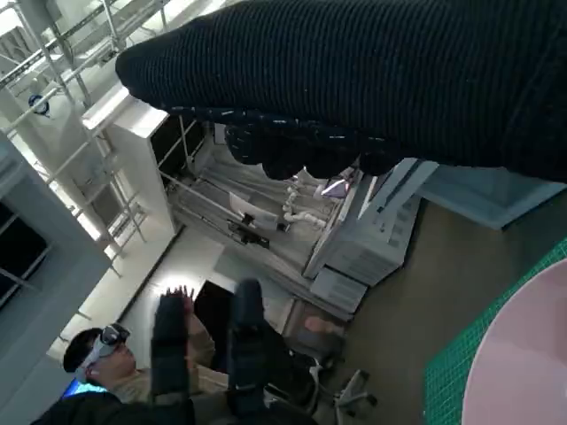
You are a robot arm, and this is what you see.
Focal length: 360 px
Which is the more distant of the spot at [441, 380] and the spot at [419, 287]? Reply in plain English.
The spot at [419, 287] is further away.
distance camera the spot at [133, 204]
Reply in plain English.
Estimated at 4.03 meters.
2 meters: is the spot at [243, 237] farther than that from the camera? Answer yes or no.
yes
